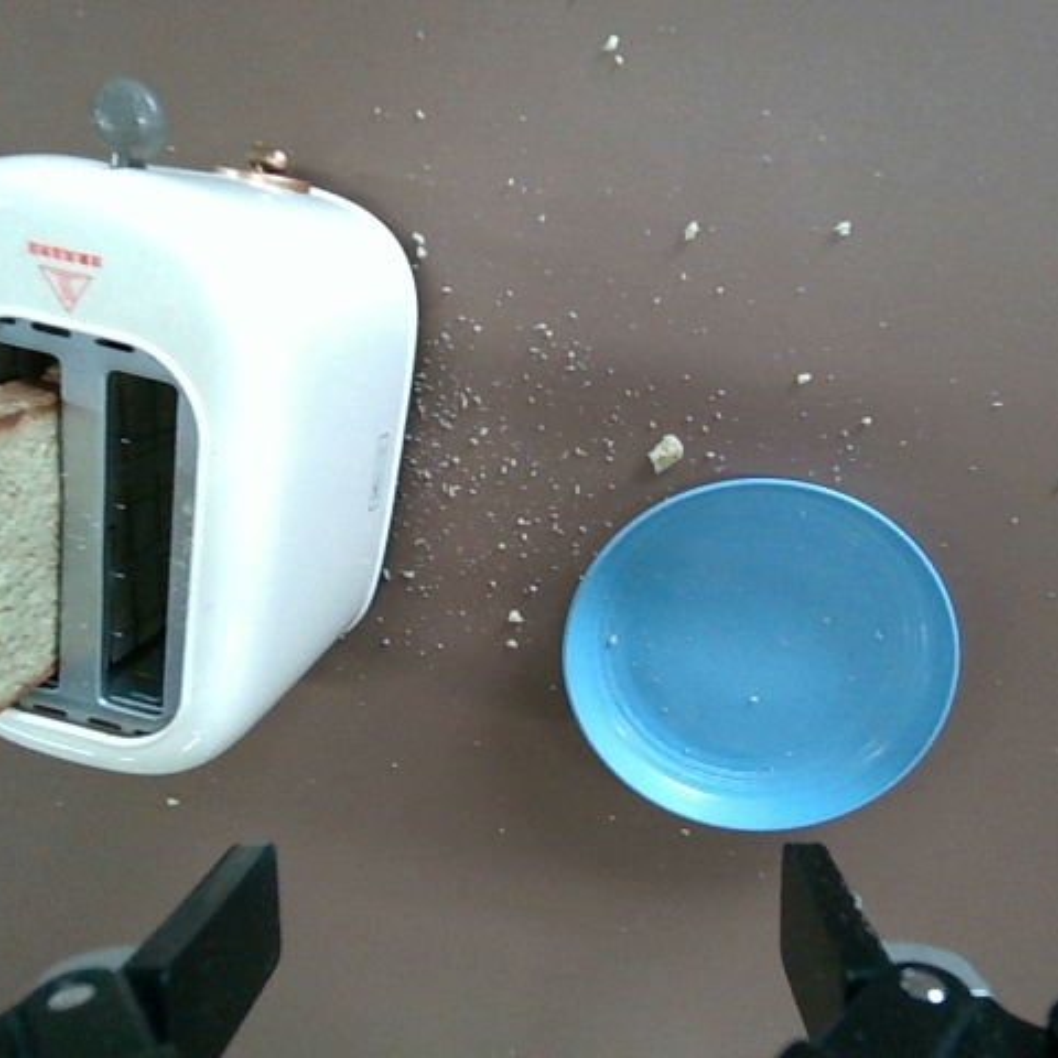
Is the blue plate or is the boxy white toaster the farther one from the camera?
the blue plate

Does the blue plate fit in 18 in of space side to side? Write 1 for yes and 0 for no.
1

